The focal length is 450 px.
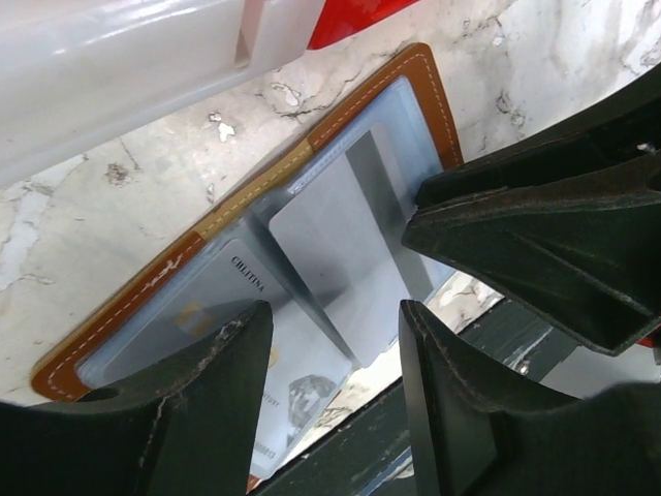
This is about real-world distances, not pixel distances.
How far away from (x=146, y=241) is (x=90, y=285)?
0.018m

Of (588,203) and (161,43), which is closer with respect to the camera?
(161,43)

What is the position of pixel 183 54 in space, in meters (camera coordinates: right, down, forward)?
(-0.025, -0.033, 0.078)

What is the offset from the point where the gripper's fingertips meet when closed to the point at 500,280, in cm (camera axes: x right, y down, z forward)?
(5.8, -0.9, 0.5)

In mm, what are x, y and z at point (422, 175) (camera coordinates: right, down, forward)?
(36, -28, 173)

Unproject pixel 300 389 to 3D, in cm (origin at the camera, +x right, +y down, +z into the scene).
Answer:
(-1.1, 5.4, 17.3)

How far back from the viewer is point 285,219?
0.468ft

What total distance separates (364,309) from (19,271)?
4.47 inches

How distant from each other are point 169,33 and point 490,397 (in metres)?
0.077

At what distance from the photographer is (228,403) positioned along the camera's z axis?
0.314ft

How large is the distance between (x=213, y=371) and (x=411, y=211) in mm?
111

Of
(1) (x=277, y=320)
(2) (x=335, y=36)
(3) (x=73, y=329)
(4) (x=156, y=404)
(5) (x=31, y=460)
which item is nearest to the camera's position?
(5) (x=31, y=460)

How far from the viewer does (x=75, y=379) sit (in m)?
0.127

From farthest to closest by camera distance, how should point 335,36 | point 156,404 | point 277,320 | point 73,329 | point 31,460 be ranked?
point 277,320
point 73,329
point 335,36
point 156,404
point 31,460

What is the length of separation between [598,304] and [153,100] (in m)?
0.144

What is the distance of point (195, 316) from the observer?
0.138 meters

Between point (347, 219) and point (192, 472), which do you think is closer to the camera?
point (192, 472)

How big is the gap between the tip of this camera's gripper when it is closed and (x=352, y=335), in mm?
35

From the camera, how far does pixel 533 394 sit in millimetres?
70

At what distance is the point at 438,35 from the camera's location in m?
0.163

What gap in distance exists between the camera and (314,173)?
0.145 m

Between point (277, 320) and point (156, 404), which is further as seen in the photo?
point (277, 320)

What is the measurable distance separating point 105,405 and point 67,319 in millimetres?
67

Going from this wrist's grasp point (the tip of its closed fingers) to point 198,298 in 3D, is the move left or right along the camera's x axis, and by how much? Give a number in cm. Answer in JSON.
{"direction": "left", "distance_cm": 4.1}

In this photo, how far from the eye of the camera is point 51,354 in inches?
4.79

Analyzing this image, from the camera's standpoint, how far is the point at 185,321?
13.7 centimetres

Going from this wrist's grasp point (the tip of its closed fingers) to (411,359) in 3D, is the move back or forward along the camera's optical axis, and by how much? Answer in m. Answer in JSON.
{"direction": "back", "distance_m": 0.037}
